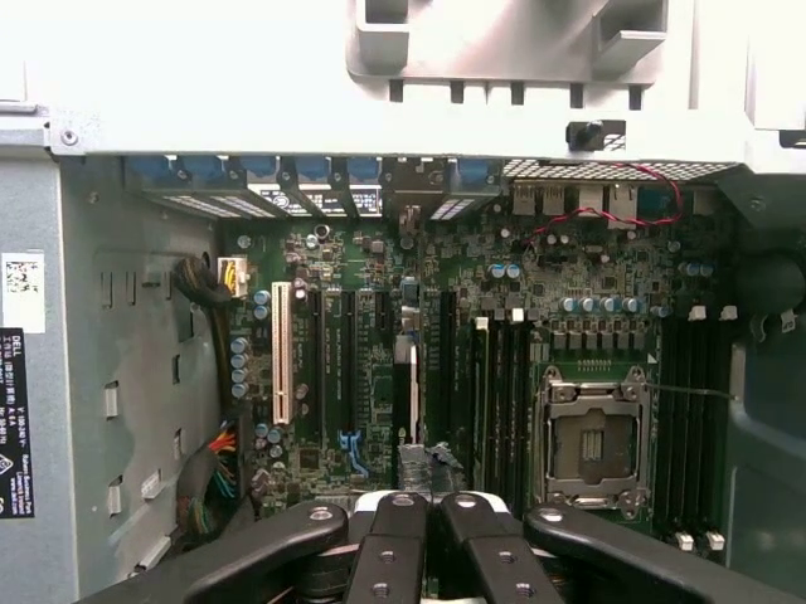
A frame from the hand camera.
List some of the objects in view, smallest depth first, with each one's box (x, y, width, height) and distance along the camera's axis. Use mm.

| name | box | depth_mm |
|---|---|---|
| blue plastic clip | [295, 156, 34, 25] | 186 |
| blue plastic clip | [238, 156, 39, 21] | 186 |
| blue plastic clip | [457, 159, 33, 26] | 191 |
| multicolored wire bundle | [208, 425, 29, 73] | 278 |
| black RAM slot | [470, 327, 20, 164] | 297 |
| white PCI slot | [272, 282, 21, 142] | 298 |
| blue plastic clip | [339, 430, 30, 48] | 307 |
| black RAM slot | [340, 292, 18, 141] | 307 |
| black RAM slot | [306, 291, 20, 144] | 310 |
| black RAM slot | [496, 323, 20, 183] | 310 |
| black RAM slot | [434, 292, 27, 148] | 314 |
| black RAM slot | [510, 326, 23, 192] | 315 |
| black RAM slot | [482, 321, 20, 174] | 315 |
| green computer motherboard | [222, 198, 511, 334] | 316 |
| black RAM slot | [670, 322, 21, 208] | 322 |

